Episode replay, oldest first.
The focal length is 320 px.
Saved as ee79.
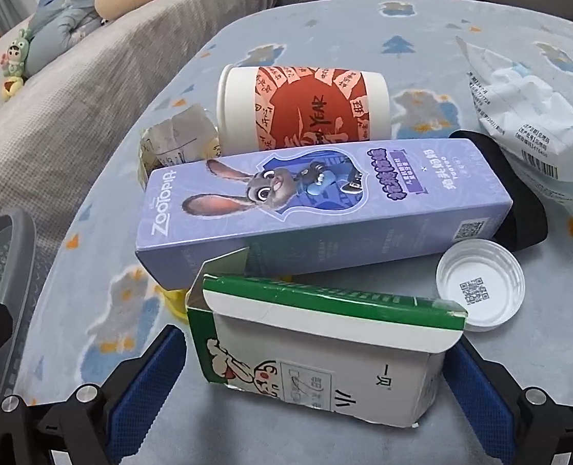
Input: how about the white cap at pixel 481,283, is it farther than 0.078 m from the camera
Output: yes
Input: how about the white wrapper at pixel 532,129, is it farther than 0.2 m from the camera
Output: no
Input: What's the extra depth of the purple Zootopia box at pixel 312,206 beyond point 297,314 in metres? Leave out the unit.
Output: 0.027
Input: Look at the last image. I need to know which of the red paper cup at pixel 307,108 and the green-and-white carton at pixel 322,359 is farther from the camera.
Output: red paper cup
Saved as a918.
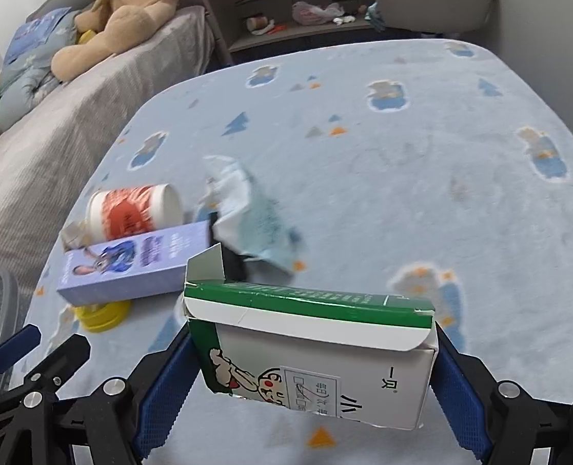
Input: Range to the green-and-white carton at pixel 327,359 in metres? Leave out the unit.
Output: 0.084
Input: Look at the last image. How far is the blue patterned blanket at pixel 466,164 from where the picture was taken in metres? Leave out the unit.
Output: 0.259
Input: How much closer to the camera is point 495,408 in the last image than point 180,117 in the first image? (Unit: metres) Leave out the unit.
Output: 0.065
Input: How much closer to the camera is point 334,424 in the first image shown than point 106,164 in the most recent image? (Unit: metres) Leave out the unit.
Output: 0.352
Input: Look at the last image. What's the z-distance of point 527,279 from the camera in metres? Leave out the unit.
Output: 0.176
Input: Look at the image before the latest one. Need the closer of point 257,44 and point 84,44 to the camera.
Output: point 257,44
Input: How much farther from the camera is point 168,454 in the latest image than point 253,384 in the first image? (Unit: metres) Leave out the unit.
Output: 0.069
